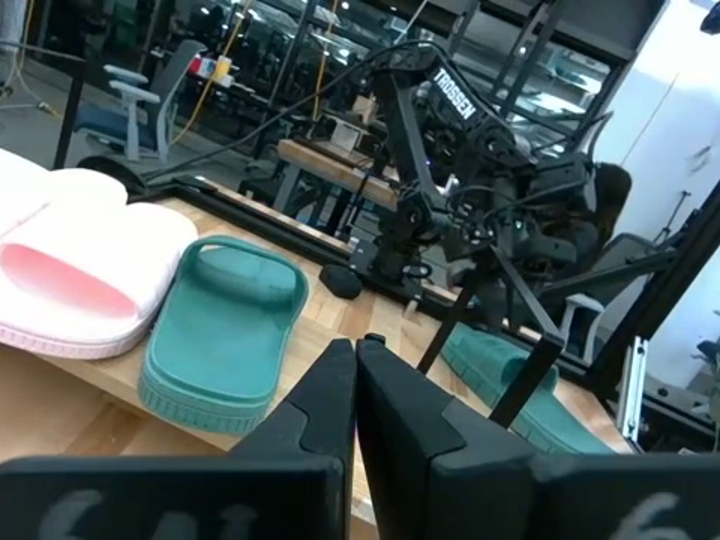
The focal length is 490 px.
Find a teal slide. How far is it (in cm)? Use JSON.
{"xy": [224, 330], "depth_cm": 31.0}
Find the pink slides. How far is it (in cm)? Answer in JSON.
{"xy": [17, 240], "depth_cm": 29.6}
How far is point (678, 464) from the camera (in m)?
0.04
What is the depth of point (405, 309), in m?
0.74
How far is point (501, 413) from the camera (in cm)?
24.6
